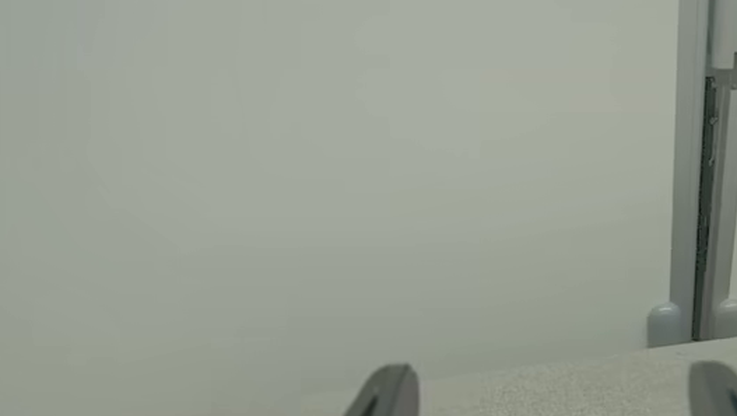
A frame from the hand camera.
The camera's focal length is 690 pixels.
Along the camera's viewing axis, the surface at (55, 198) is 0.736 metres out.
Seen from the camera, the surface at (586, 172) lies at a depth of 0.679 metres.
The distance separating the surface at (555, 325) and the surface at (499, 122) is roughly 0.230 metres.
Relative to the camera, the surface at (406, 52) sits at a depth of 0.666 metres.
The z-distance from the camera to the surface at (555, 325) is 0.731 metres.
